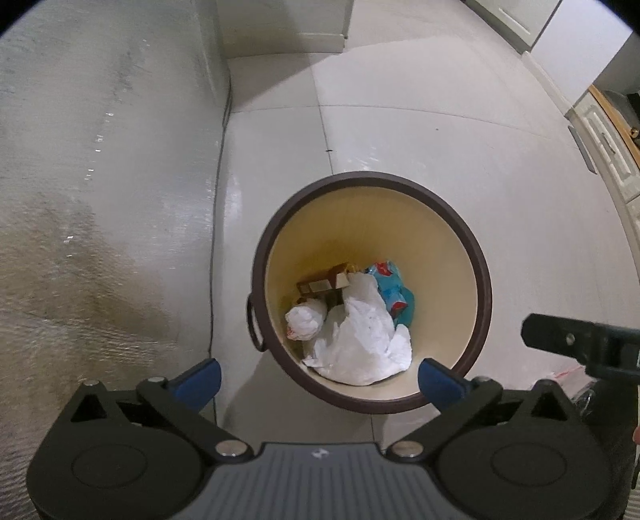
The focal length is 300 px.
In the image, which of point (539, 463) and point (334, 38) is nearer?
point (539, 463)

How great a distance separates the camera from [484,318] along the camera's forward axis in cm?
28.2

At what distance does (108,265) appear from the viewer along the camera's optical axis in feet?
0.655

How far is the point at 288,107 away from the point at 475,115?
589mm

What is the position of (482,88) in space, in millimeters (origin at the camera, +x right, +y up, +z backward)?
(604, 751, -784)

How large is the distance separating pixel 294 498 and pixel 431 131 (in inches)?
33.53

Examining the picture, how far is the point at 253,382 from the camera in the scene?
1.630 ft

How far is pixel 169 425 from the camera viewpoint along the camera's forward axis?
0.070 meters

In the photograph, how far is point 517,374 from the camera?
0.533m

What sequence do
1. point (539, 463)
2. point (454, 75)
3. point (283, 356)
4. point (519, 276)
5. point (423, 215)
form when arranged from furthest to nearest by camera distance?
point (454, 75) > point (519, 276) > point (423, 215) > point (283, 356) > point (539, 463)

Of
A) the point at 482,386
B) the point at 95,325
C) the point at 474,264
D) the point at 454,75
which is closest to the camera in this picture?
the point at 482,386

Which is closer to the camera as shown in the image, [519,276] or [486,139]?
[519,276]

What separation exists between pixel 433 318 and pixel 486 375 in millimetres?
270

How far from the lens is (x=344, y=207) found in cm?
34.0

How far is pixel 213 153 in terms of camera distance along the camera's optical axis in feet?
1.707

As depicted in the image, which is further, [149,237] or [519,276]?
[519,276]

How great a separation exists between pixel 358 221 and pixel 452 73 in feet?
3.021

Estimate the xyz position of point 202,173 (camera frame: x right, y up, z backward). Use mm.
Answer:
(-200, 202, -456)

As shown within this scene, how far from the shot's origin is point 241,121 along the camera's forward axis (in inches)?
25.02

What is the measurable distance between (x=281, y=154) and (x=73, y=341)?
58.8 centimetres

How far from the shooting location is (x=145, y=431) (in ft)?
0.198

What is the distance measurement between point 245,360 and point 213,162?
0.386 m

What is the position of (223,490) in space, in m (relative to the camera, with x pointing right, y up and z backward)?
(-0.019, -0.039, -0.047)
